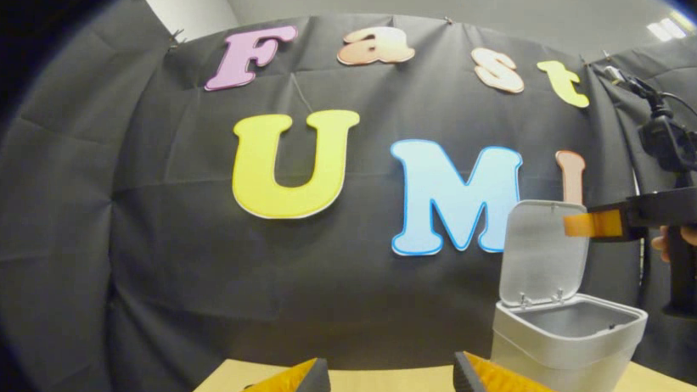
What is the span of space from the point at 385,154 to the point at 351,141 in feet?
0.313

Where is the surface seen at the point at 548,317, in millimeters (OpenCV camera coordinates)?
(373, 245, 355)

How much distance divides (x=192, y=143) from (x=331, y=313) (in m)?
0.681

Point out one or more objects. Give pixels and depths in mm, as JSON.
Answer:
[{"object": "grey desktop bin", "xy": [566, 348], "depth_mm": 191}]

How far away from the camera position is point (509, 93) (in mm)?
735

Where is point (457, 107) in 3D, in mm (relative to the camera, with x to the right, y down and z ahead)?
(303, -308, 716)

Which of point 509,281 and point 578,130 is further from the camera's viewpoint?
point 578,130

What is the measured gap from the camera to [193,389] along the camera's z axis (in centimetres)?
55.6

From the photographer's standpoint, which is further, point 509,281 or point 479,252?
point 479,252

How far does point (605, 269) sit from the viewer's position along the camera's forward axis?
598 millimetres

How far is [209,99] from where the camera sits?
0.754 metres

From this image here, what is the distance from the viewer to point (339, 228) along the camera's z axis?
649 millimetres

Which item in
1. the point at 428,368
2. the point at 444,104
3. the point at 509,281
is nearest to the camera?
the point at 509,281

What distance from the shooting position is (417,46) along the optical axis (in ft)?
2.538

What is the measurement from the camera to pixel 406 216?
641 mm

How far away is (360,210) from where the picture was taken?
0.658 metres

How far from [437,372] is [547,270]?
0.442 metres

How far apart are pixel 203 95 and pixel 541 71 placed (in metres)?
1.216
